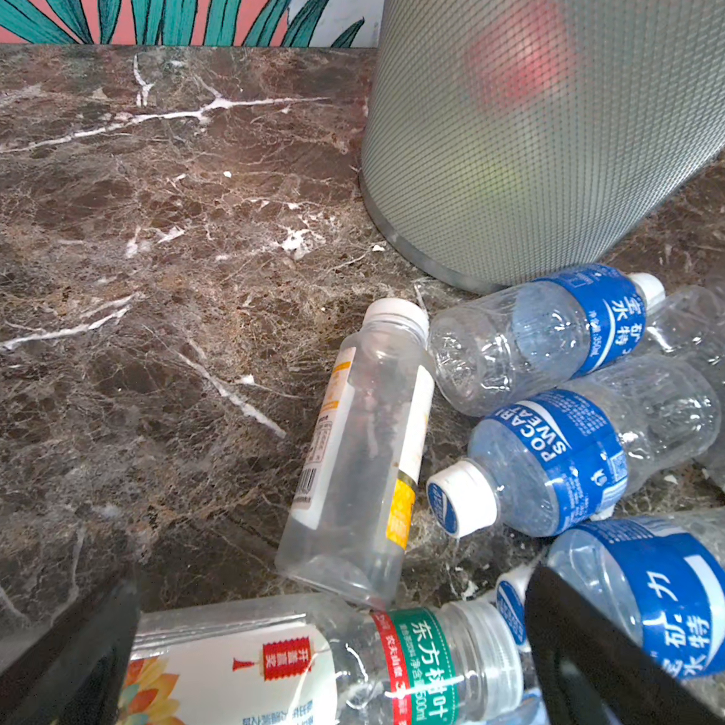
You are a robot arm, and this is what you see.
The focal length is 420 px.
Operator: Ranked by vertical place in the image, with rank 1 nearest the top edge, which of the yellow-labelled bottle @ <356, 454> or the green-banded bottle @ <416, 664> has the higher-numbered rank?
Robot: the green-banded bottle
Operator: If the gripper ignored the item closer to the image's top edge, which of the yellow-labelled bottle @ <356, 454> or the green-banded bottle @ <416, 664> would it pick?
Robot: the green-banded bottle
